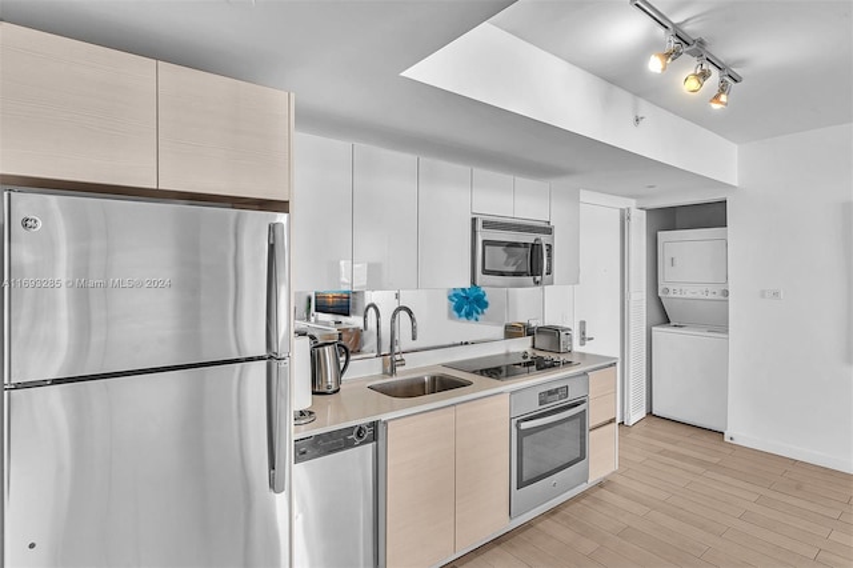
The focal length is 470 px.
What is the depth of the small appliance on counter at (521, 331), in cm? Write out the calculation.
Opposite edges: (503, 330), (534, 328)
Actual size: about 24.2 cm
Apparent size = sqrt((534 - 503)^2 + (330 - 328)^2) = 31 px
Depth = focal length * actual size / apparent size = 470 * 24.2 / 31 = 366.9 cm
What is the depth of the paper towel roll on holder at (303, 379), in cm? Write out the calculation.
Opposite edges: (304, 332), (304, 424)
Actual size: about 39.6 cm
Apparent size = 424 - 332 = 92 px
Depth = focal length * actual size / apparent size = 470 * 39.6 / 92 = 202.3 cm
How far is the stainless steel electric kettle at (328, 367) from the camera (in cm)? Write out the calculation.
Opposite edges: (330, 340), (330, 394)
Actual size: about 27.0 cm
Apparent size = 394 - 340 = 54 px
Depth = focal length * actual size / apparent size = 470 * 27.0 / 54 = 235.0 cm
